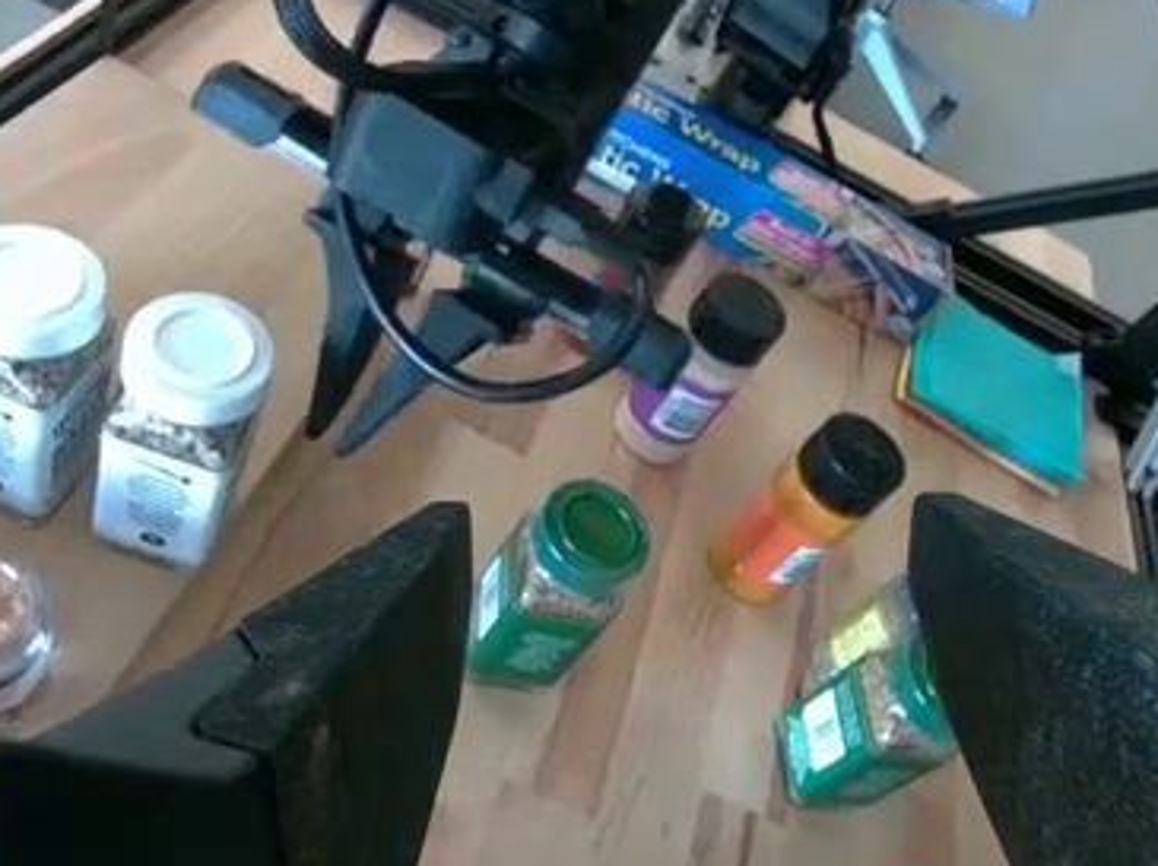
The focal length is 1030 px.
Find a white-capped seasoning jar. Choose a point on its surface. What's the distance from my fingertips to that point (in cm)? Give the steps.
Where the fingertips would meet: at (682, 540), depth ~ 11.0 cm
White-capped seasoning jar: at (195, 337), depth ~ 32.2 cm
Ahead = object depth - fingertip depth = 32.2 - 11.0 = 21.2 cm
Right of the fingertips ~ -13.3 cm
Down from the fingertips ~ -2.6 cm
Distance = sqrt(ahead**2 + right**2 + down**2) = sqrt(21.2**2 + (-13.3)**2 + (-2.6)**2) = 25.2 cm
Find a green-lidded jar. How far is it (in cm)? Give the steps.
Pixel: (575, 547)
Edges: (503, 548), (602, 628)
Apparent size = sqrt((602 - 503)**2 + (628 - 548)**2) = 127 px
Physical size ~ 5.0 cm
Distance = focal length * physical size / apparent size = 1030 * 5.0 / 127 = 40.6 cm
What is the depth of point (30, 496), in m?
0.36
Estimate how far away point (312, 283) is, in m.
0.50
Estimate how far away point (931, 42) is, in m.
3.13
